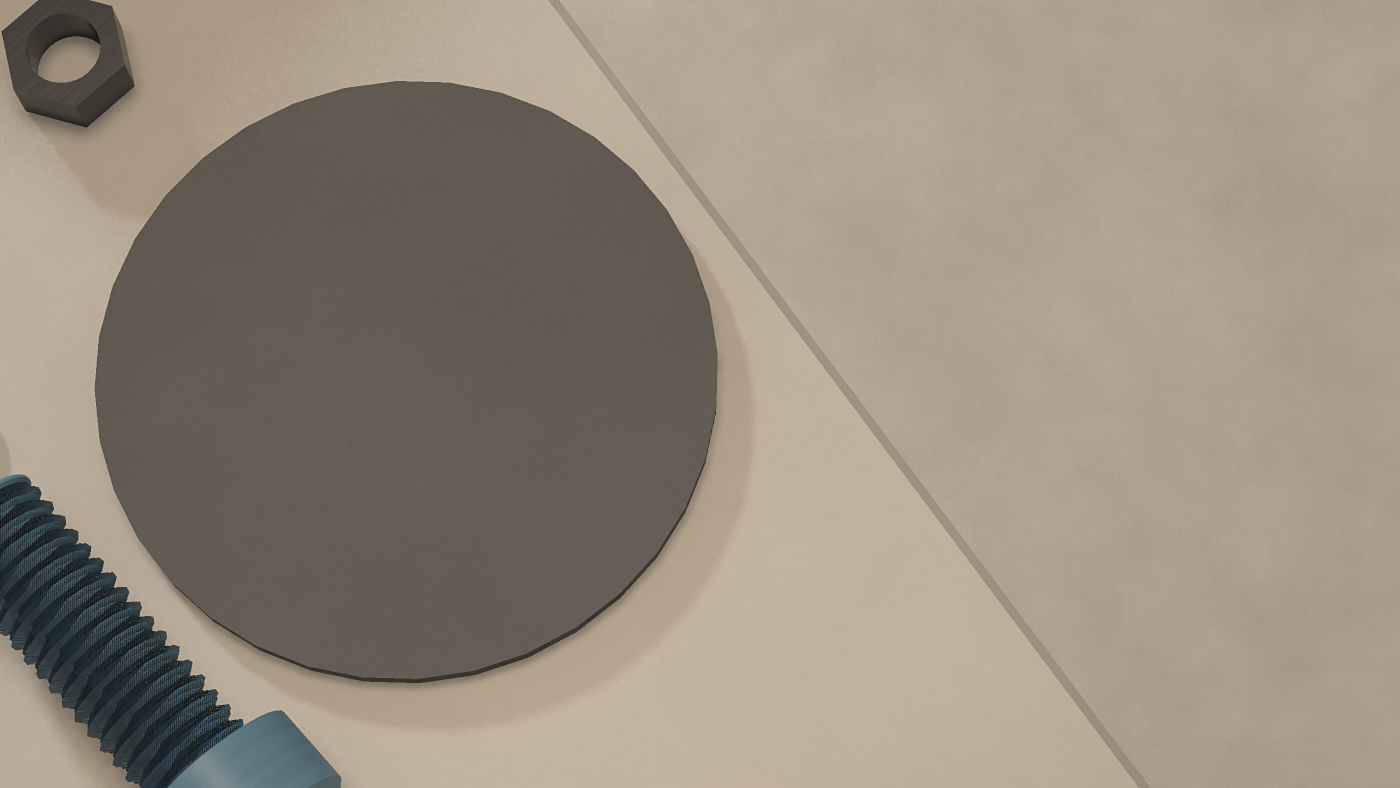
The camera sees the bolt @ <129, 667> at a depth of 18 in.
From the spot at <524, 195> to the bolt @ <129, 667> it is 4 in.
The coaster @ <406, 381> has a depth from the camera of 19 in.
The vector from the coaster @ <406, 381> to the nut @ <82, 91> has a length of 3 in.
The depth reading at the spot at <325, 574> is 19 in.
